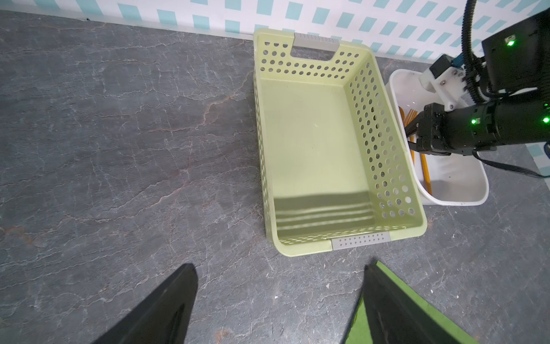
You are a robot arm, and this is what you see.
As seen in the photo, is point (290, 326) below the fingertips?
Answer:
Yes.
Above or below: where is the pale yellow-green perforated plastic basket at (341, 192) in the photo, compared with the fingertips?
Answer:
Above.
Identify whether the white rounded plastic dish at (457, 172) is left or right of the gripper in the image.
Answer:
Right.
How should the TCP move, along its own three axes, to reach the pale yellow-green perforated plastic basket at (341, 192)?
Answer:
Right by 109 mm, down by 95 mm, forward by 208 mm.
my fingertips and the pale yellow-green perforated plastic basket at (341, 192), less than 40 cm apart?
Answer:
Yes.
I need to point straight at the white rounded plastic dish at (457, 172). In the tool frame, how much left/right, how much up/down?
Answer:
Right by 353 mm, down by 91 mm.
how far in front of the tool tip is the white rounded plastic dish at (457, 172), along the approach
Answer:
~264 mm.
